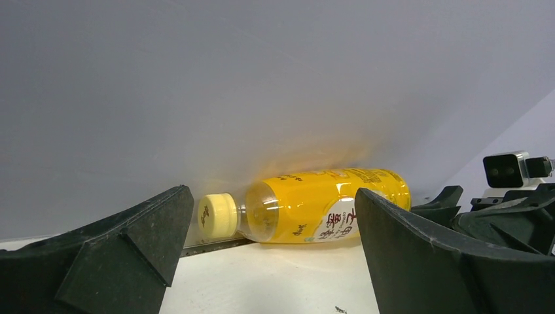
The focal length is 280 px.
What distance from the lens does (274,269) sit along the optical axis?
0.210m

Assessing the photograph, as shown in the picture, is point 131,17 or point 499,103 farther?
point 499,103

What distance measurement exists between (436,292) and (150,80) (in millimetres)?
139

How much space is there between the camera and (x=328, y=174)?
0.252m

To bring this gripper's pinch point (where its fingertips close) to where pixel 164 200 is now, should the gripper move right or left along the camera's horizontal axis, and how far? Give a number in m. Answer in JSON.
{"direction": "left", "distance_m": 0.044}

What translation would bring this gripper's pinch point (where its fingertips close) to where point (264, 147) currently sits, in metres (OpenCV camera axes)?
(-0.008, -0.026, 0.067)

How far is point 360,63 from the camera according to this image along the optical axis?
0.211 meters

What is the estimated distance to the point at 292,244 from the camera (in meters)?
0.245

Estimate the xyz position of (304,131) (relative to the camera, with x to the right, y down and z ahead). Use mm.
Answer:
(19, -23, 231)

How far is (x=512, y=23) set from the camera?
0.298 m

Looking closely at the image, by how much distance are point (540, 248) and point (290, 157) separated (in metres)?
0.230

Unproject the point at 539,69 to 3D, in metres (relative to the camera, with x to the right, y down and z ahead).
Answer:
(0.421, -0.148, 0.458)

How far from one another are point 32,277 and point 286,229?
0.166 m

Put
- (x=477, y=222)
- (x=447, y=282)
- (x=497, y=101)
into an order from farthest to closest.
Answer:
(x=497, y=101) → (x=477, y=222) → (x=447, y=282)

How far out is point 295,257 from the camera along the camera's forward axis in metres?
0.235

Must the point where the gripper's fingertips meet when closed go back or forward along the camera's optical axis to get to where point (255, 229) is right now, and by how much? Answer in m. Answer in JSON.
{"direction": "forward", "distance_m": 0.061}

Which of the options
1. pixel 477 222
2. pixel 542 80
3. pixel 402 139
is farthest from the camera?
pixel 542 80

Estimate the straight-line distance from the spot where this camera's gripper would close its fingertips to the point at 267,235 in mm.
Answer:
72

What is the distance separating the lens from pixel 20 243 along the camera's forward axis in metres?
0.147

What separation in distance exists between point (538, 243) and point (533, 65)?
12.89 inches

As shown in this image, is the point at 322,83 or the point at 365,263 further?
the point at 365,263

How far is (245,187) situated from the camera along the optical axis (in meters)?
0.232

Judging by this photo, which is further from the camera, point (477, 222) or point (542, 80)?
point (542, 80)

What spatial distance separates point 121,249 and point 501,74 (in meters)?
0.484

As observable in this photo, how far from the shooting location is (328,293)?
0.224 meters

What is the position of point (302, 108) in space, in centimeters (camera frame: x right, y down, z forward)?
(1.5, -3.9, 21.0)

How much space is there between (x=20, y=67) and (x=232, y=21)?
0.284ft
